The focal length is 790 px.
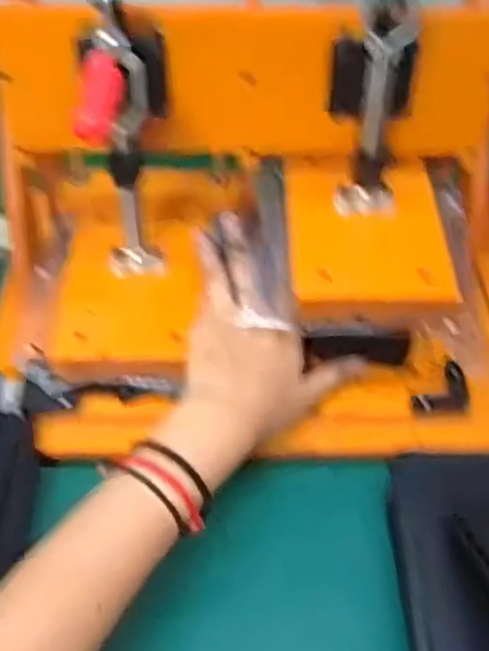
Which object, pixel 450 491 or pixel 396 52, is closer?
pixel 396 52

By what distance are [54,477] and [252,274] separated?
18.8 cm

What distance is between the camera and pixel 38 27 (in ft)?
1.57

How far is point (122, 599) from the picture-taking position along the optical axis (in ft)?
1.32

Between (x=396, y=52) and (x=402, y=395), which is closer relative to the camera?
(x=396, y=52)

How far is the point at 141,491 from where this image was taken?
1.399ft

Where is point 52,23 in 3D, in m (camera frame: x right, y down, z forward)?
(-0.122, -0.191, 0.480)

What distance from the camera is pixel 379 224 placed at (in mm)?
528

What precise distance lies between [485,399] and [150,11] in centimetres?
34.2

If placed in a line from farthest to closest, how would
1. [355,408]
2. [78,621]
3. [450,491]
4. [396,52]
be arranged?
[355,408], [450,491], [396,52], [78,621]

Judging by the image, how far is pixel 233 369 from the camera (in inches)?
19.47

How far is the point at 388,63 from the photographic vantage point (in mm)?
445

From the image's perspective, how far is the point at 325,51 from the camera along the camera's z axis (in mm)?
481

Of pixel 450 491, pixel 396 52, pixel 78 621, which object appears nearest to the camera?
pixel 78 621

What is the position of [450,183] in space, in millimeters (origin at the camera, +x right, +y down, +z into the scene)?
(161, -111, 602)

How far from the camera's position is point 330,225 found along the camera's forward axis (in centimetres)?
53.4

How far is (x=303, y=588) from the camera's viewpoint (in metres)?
0.52

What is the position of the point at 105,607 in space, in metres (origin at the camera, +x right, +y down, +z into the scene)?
(-0.065, 0.130, 0.395)

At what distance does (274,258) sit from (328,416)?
0.373ft

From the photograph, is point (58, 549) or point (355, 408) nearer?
point (58, 549)

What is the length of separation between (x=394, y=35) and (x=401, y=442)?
0.881 ft

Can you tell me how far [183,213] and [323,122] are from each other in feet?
0.52

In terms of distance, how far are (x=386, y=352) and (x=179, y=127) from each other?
217 millimetres
